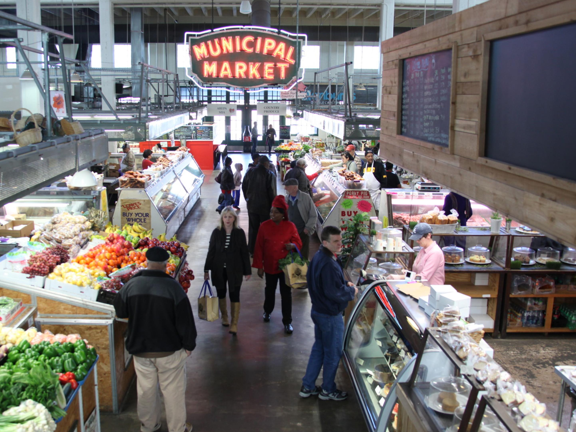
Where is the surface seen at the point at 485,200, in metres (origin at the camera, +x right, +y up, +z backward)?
(1.17, 0.09, -3.38)

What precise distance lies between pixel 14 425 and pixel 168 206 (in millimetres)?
8435

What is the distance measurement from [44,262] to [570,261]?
21.1ft

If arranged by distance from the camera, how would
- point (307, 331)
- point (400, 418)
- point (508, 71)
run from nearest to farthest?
point (508, 71), point (400, 418), point (307, 331)

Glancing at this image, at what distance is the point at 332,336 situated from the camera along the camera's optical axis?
5.41 meters

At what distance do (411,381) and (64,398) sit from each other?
238 centimetres

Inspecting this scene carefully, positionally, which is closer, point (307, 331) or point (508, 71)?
point (508, 71)

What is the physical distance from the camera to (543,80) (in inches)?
108

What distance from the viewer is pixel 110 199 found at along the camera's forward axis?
41.5 feet

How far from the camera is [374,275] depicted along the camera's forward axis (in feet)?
20.1

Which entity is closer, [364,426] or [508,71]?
[508,71]

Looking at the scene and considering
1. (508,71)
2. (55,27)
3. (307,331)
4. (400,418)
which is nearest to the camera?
(508,71)

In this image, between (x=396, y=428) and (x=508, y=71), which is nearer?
(x=508, y=71)

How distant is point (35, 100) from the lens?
533 inches

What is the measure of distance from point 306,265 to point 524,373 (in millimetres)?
2759

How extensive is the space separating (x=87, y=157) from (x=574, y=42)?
4596mm

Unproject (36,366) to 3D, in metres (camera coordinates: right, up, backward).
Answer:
(-1.64, -0.99, -3.54)

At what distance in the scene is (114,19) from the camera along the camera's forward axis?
2312cm

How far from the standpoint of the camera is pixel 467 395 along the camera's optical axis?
133 inches

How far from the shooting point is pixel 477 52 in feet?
11.2

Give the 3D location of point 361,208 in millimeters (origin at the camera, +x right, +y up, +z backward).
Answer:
(1203, 122, -9279)

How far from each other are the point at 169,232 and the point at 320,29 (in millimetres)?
19105

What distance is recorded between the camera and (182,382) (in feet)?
15.9
